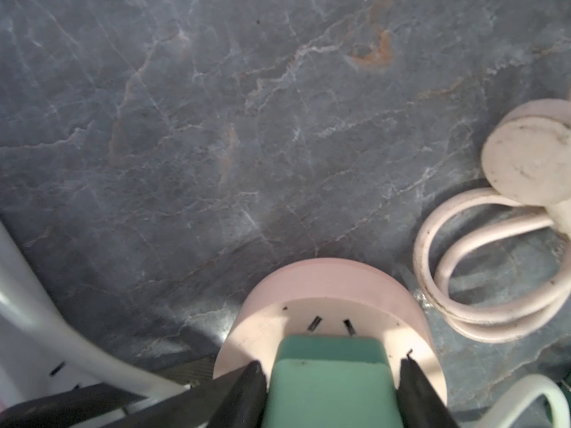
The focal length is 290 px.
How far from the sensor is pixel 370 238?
139mm

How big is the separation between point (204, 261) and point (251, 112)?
71mm

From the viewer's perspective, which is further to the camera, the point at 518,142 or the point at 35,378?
the point at 35,378

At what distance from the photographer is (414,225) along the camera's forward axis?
0.135 metres

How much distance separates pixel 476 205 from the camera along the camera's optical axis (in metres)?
0.128

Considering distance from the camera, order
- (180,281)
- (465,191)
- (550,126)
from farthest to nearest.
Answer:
(180,281) > (465,191) > (550,126)

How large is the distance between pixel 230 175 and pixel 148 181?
0.038 m

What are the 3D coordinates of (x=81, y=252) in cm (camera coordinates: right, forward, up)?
(-9.7, 15.6, -1.8)

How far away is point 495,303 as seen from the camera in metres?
0.138

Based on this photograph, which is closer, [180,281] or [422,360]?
[422,360]

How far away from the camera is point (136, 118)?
13.9 centimetres

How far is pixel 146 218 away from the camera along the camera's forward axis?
14.9 cm

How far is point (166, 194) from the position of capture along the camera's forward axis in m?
0.145

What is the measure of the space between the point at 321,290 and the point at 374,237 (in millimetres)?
49

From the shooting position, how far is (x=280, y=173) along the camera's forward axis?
137mm

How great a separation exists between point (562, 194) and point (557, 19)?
0.234ft

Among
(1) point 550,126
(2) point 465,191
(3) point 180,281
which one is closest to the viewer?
(1) point 550,126

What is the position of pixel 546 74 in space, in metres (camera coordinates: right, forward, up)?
(0.116, 0.113, 0.058)

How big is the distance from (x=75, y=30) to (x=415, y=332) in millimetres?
176

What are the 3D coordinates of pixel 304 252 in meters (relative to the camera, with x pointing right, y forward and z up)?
(0.011, 0.144, -0.018)

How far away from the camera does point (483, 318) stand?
12.4 cm

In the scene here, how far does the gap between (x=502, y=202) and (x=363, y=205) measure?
6.4 centimetres
